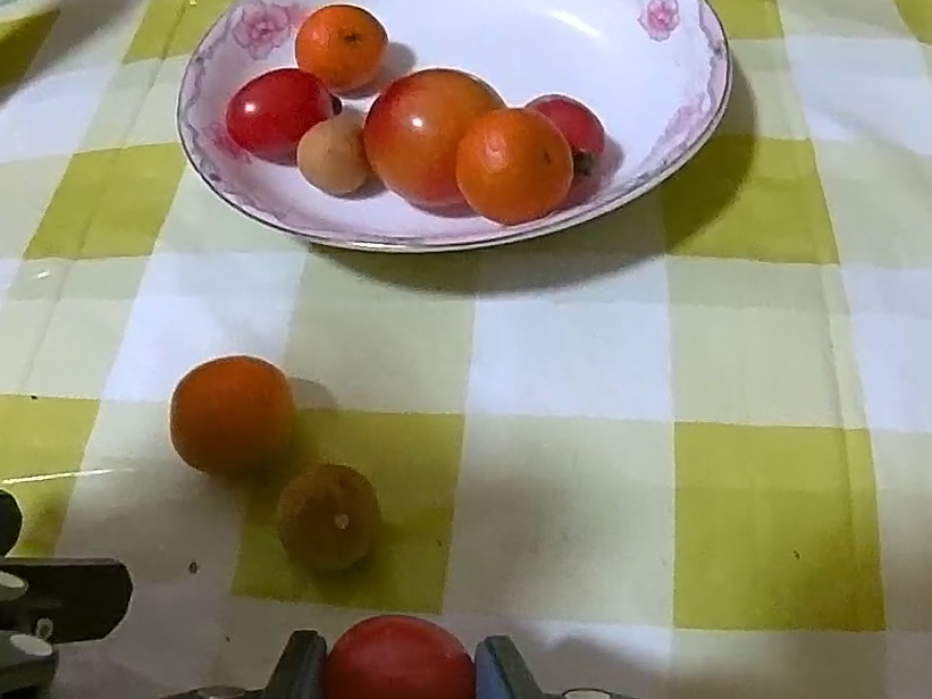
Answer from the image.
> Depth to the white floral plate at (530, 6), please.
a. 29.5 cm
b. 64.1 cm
a. 29.5 cm
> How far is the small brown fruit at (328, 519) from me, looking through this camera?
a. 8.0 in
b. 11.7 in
a. 8.0 in
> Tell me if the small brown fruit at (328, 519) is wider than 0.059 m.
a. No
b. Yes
a. No
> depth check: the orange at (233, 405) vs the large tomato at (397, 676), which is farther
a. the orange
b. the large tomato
a. the orange
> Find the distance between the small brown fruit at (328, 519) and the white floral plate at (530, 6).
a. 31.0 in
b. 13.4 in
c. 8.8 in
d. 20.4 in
c. 8.8 in
